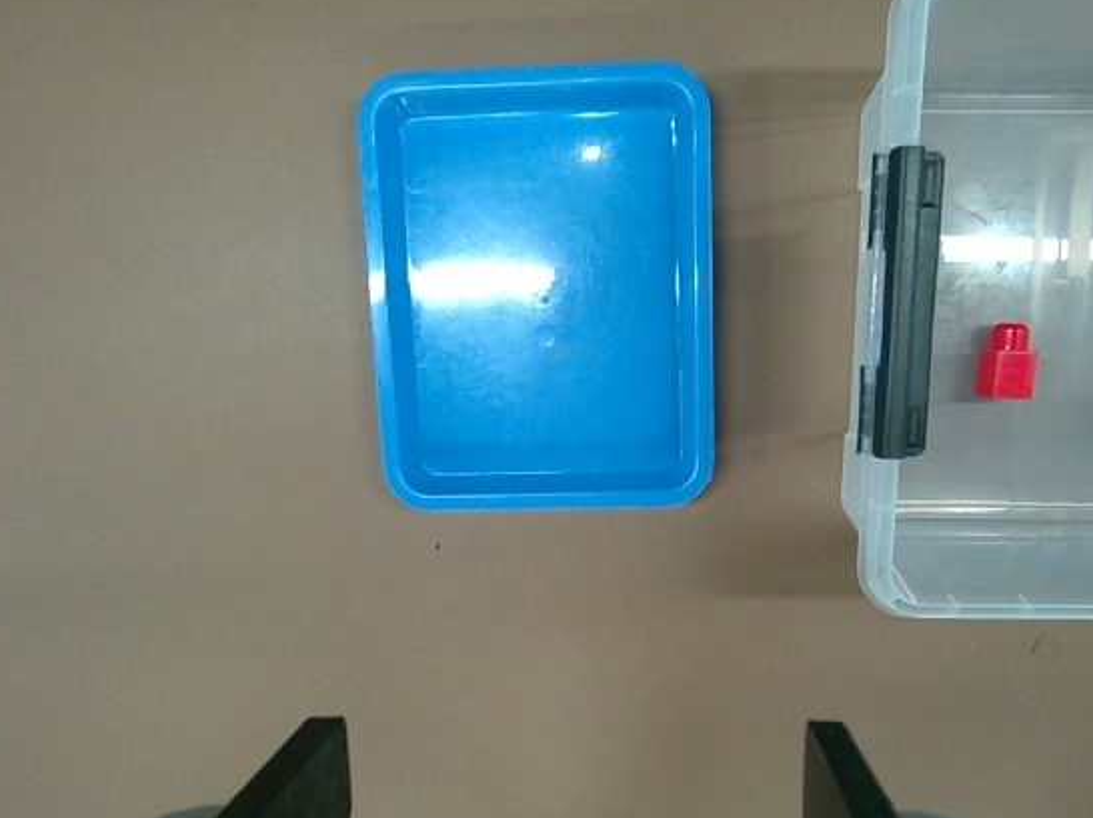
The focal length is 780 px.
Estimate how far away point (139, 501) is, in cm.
66.3
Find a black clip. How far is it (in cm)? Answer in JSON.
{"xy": [899, 305], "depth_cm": 45.0}
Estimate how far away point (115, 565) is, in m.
0.674
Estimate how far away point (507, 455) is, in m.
0.647
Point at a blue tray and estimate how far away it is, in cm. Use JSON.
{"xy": [541, 287], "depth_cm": 62.0}
